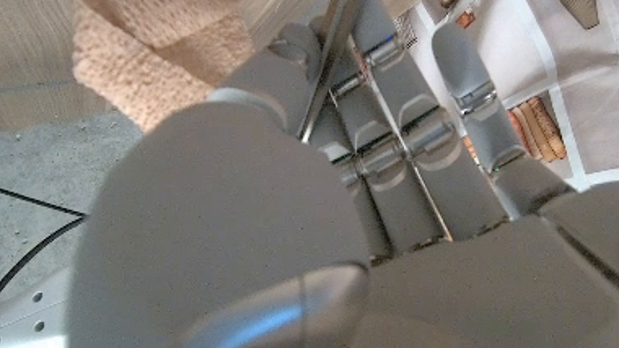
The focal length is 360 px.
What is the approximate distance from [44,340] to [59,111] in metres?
0.46

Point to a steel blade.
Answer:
(346, 17)

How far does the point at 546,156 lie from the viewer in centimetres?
54.2

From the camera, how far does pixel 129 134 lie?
821 millimetres

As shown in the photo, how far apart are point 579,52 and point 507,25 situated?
12.0 cm

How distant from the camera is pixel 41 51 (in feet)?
1.53

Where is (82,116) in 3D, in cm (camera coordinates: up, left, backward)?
(10.4, 41.8, -76.9)

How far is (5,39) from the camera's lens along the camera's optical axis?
420 millimetres

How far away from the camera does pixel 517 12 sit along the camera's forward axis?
527 mm

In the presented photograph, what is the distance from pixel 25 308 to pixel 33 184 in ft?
1.53

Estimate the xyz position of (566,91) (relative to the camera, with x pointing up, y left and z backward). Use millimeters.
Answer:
(118, -400, -499)

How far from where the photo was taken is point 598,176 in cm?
48.0

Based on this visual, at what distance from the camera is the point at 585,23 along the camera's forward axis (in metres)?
0.46

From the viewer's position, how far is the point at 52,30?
42.5 centimetres
